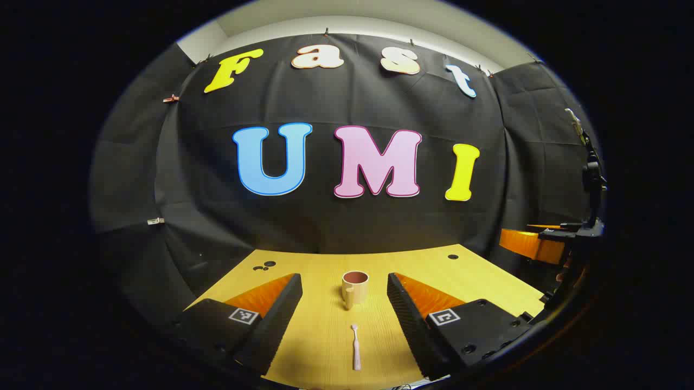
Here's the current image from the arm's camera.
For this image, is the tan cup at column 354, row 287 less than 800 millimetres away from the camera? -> Yes
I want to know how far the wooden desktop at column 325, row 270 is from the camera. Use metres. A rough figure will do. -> Around 0.60 metres
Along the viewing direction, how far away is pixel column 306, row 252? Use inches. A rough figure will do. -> Around 29 inches
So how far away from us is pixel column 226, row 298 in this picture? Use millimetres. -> Around 342 millimetres
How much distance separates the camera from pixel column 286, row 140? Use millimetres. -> Around 575 millimetres
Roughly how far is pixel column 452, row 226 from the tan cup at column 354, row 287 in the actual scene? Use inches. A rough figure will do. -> Around 24 inches
